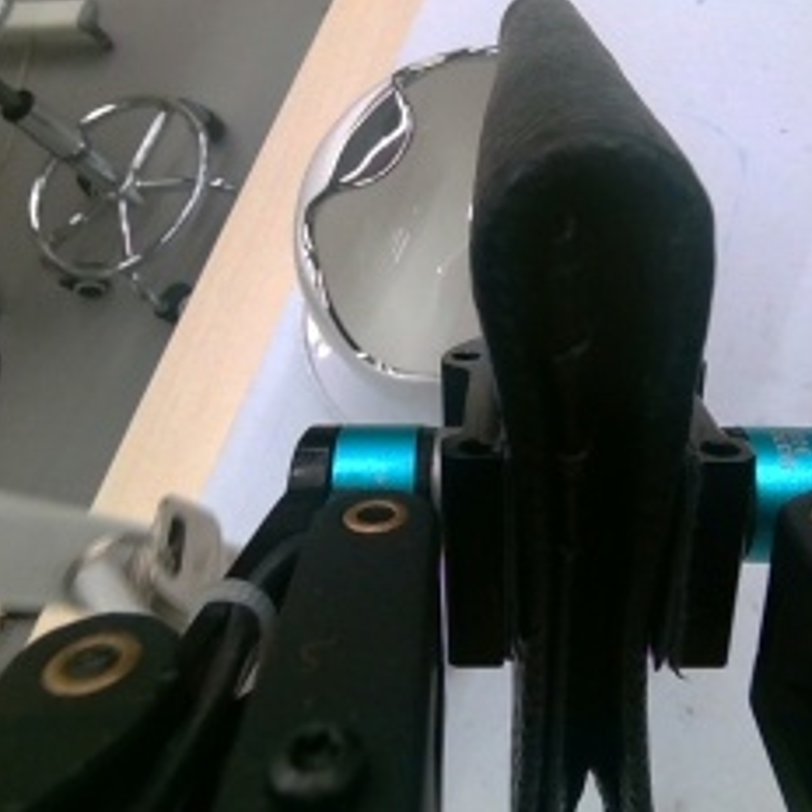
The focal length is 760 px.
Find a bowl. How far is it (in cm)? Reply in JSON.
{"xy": [379, 260], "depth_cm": 30.5}
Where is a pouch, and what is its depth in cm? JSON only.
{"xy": [596, 271], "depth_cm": 6.7}
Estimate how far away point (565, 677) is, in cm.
8.4
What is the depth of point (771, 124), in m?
0.352
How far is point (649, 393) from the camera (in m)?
0.072
